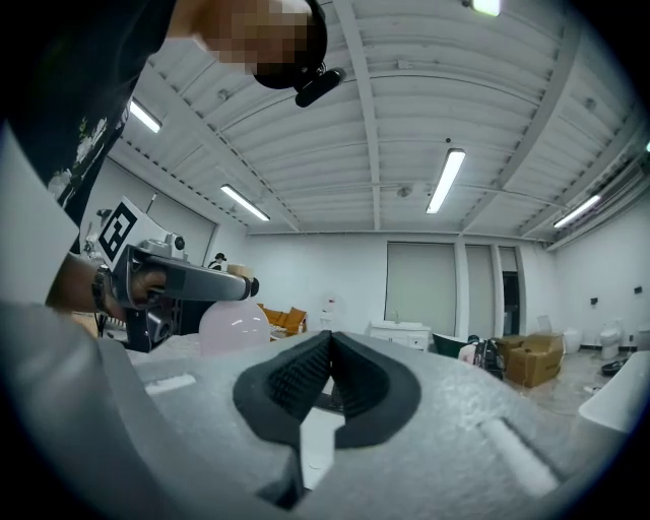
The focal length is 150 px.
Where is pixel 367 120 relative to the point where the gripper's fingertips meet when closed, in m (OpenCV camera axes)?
(0.409, -1.431, 1.103)

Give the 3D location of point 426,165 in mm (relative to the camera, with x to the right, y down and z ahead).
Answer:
(1414, -1320, 1772)

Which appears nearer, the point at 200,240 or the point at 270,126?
the point at 270,126

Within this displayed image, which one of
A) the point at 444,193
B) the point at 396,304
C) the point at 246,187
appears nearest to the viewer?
the point at 444,193

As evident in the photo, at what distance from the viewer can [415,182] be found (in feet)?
6.947

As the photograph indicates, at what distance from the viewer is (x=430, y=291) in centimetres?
306.1

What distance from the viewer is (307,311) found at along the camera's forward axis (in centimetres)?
361.8

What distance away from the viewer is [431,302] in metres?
2.994

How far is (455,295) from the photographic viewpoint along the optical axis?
286.7cm

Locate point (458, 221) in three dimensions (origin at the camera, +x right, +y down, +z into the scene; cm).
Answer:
(304.9, -82.0, 286.7)

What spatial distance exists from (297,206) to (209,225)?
2.745 metres

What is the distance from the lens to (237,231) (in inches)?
175.80

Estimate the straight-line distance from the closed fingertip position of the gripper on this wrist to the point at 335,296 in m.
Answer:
3.553

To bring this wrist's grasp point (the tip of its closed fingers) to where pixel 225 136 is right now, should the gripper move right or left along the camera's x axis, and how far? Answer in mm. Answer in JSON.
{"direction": "left", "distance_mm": 1440}

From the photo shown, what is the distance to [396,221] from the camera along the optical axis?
3393 mm

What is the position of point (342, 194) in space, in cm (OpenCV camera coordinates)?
(29.6, -119.0, 277.0)

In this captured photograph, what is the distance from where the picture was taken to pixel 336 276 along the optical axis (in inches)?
144.85

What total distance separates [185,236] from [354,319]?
185.64 inches

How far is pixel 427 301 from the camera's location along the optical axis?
302.7cm

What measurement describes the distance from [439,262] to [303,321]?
3.565 m

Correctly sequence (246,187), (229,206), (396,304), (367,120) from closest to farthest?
1. (367,120)
2. (246,187)
3. (396,304)
4. (229,206)

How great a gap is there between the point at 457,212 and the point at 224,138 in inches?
173.20

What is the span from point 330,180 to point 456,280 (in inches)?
139.49

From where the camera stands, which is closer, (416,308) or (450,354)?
(450,354)

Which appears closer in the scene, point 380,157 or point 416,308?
point 380,157

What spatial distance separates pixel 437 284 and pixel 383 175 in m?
2.691

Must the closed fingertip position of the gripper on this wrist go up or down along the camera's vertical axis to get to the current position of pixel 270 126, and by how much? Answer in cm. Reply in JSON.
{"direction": "up", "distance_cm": 170.4}
